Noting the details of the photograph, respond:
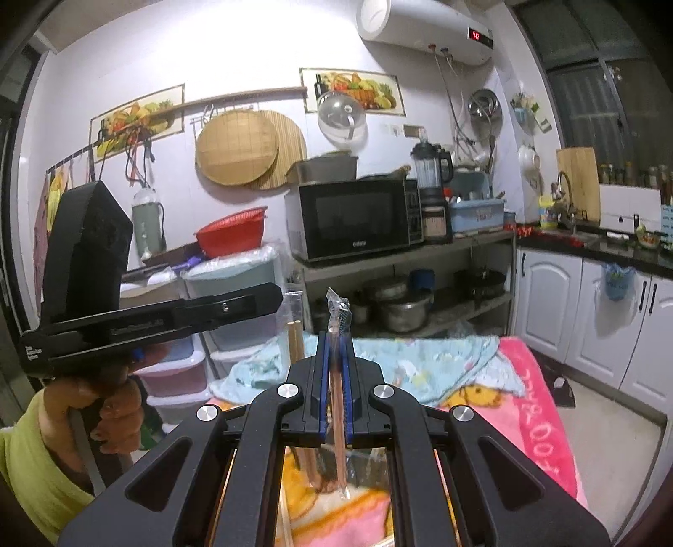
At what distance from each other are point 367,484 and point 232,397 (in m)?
0.399

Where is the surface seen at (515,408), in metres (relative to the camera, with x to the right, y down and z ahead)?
(0.363, 0.265, 0.370)

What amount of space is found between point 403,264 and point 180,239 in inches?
45.11

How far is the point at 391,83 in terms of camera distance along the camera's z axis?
3.844 ft

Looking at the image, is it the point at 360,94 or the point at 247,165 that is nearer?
the point at 247,165

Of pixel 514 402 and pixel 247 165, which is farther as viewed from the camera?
pixel 247 165

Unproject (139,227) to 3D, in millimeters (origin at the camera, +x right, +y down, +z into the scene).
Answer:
(-857, -217, 890)

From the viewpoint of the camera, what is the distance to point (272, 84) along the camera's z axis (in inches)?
39.23

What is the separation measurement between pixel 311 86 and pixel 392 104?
1.543 ft

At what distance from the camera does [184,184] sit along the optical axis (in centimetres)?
98.1

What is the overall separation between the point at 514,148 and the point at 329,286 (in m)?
1.471

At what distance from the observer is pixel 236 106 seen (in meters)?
0.971

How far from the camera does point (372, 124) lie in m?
1.197

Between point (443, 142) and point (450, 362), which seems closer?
point (450, 362)

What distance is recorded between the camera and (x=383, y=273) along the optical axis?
4.445 feet

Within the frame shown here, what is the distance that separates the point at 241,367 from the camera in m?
0.663

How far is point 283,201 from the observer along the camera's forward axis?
1137 millimetres

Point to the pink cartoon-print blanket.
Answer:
(543,421)
